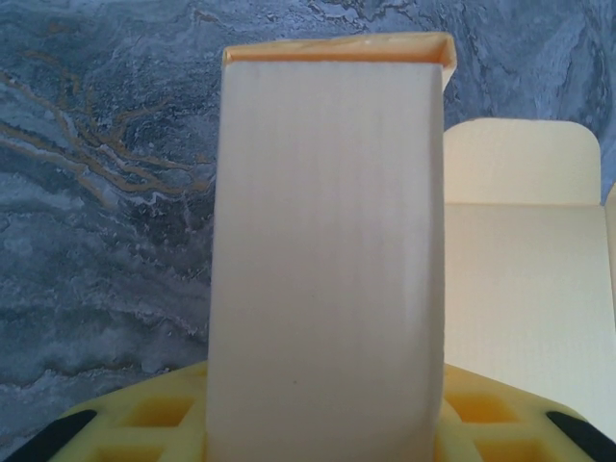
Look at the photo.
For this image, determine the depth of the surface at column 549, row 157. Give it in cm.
It's roughly 15.6 centimetres from the lens.
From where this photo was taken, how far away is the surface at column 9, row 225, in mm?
The surface at column 9, row 225 sits about 114 millimetres away.
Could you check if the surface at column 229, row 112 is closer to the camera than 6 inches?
yes
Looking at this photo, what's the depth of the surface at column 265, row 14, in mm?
168 millimetres or so.
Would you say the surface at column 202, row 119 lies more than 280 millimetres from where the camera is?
no
